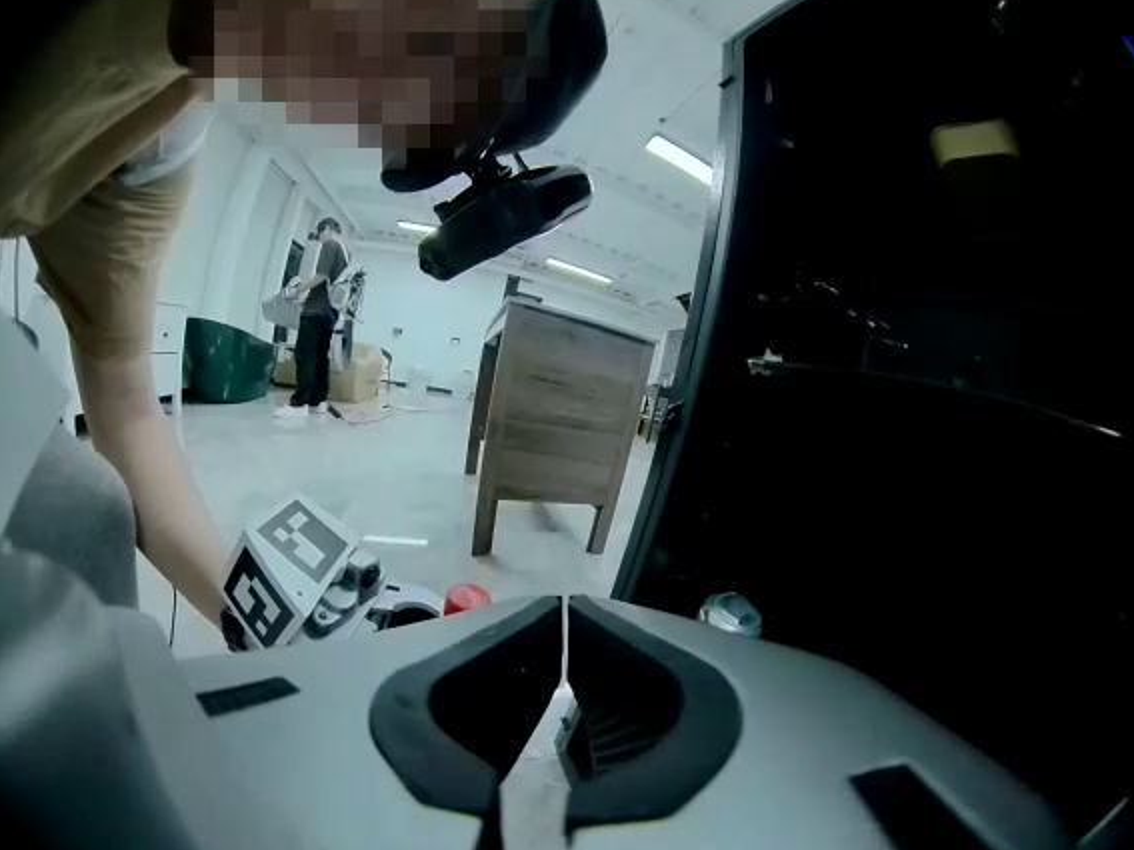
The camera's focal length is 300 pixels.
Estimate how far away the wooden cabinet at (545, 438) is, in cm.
100.8
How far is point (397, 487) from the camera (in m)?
1.376
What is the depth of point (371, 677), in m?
0.050
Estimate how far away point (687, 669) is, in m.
0.060
